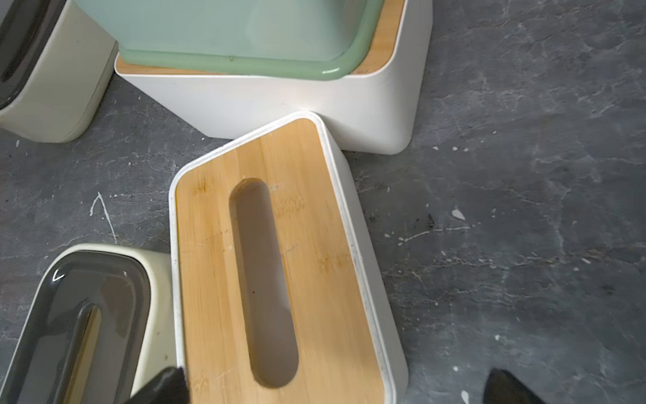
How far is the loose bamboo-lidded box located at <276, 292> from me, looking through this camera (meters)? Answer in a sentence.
From the viewpoint of this photo, the loose bamboo-lidded box located at <276, 292> is 0.191 m away.
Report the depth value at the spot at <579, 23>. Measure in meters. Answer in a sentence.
In camera coordinates, the spot at <579, 23> has a depth of 0.220 m.
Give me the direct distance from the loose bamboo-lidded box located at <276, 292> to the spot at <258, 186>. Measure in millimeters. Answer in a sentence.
The real-world distance between the loose bamboo-lidded box located at <276, 292> and the spot at <258, 186> is approximately 64 mm.
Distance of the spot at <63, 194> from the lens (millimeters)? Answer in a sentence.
Measured from the camera, the spot at <63, 194> is 376 mm away.
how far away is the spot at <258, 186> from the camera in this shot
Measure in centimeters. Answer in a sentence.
In camera coordinates, the spot at <258, 186> has a depth of 21.0 cm.
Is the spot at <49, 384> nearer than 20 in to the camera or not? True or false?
true
